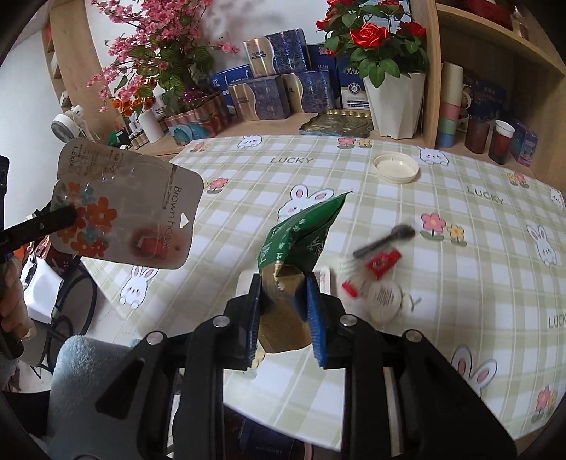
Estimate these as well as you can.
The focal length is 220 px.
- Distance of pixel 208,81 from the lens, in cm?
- 81.4 cm
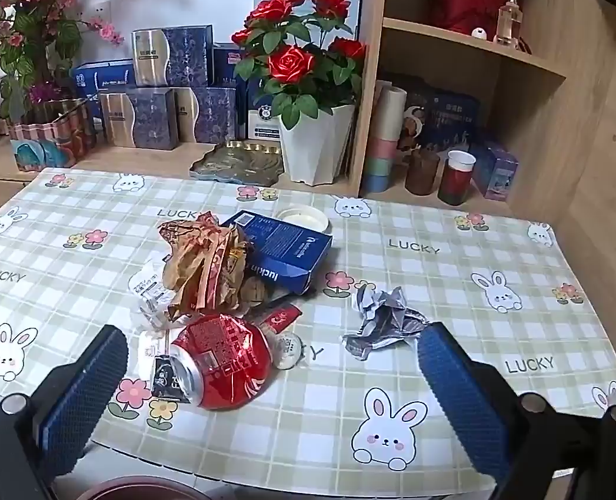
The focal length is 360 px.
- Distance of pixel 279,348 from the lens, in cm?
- 41.0 cm
